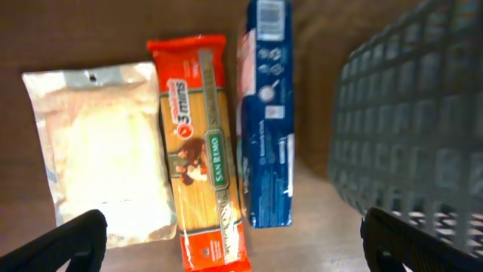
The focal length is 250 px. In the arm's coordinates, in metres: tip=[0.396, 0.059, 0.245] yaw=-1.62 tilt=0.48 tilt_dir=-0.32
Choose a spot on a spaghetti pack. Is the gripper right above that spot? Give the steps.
Spaghetti pack: pixel (204, 151)
Going straight down, the gripper lands at: (217, 162)
Offset right in the picture ≈ -0.017 m
Offset up in the picture ≈ 0.014 m
Picture right, in the arm's axes = (cos(yaw), sin(yaw)) = (cos(-1.62), sin(-1.62)) = (-0.049, -0.999)
Picture up, in the arm's axes = (-sin(yaw), cos(yaw)) = (0.999, -0.049)
Move = offset right × picture right + offset up × picture up = -0.017 × (-0.049, -0.999) + 0.014 × (0.999, -0.049) = (0.015, 0.016) m
Target = tip + move = (0.396, 0.059) + (0.015, 0.016) = (0.411, 0.075) m
Distance to move = √(0.015² + 0.016²) = 0.022 m
Lined up (within 0.02 m)? 0.022 ≥ 0.02, so no
